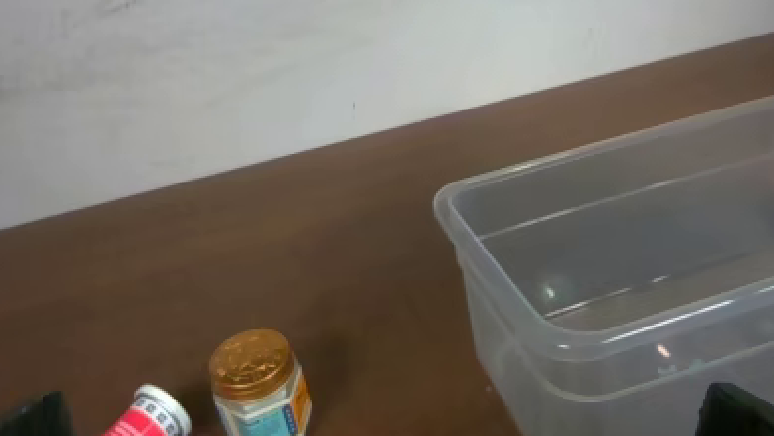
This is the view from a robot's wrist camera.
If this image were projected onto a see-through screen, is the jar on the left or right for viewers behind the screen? Right.
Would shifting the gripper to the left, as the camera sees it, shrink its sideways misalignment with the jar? Yes.
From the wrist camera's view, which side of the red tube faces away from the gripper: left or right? Left.
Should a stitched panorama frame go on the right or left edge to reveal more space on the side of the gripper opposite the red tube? Right.
